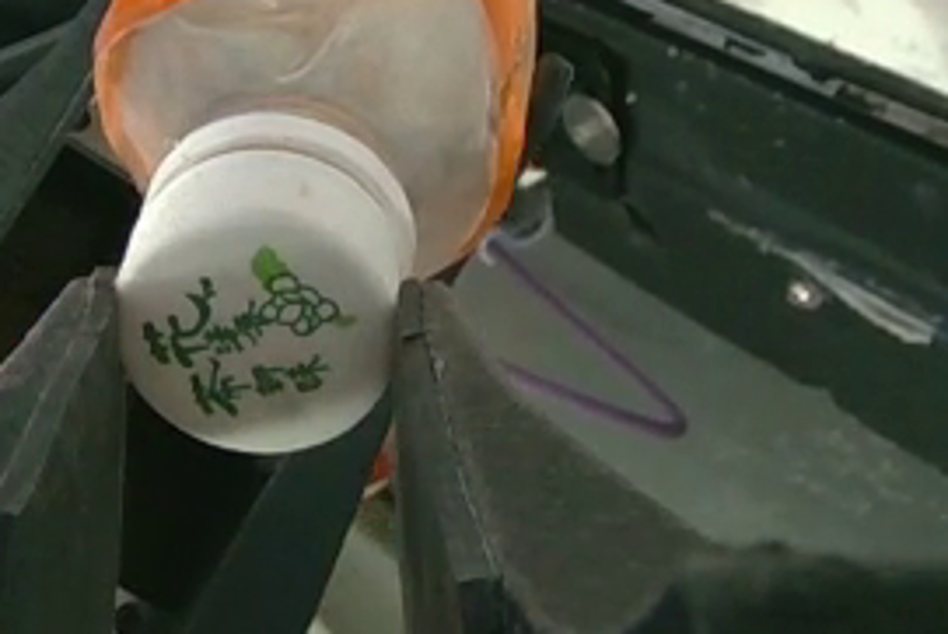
**Question:** I'm about to grab the whitish round plastic cap at pixel 267,260. How wide is it? Tell me briefly.
**Answer:** About 27 mm across.

**Question:** Which lies at the greater depth: the whitish round plastic cap at pixel 267,260 or the bottle at pixel 313,50? Answer in a sentence.
**Answer:** The bottle is further away.

